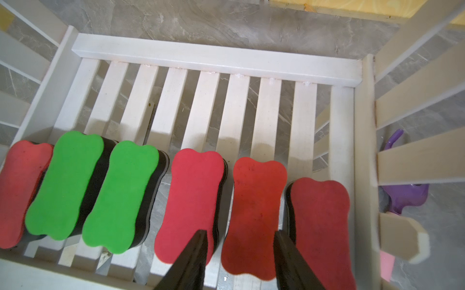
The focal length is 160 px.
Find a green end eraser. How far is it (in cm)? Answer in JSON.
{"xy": [115, 228], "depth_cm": 11.1}
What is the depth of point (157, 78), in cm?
16.9
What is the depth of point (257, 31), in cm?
33.1
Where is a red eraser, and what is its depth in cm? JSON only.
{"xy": [247, 256], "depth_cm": 10.2}
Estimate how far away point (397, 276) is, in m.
0.223
